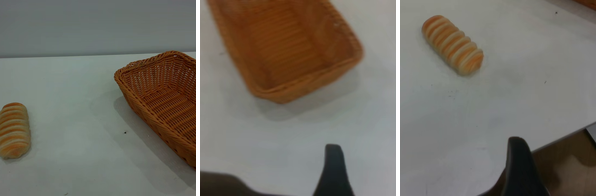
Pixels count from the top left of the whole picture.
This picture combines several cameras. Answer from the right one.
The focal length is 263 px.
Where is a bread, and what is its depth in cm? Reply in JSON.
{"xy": [452, 44], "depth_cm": 45.9}
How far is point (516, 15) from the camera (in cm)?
55.3
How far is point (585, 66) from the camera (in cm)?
48.1
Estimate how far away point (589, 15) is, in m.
0.555
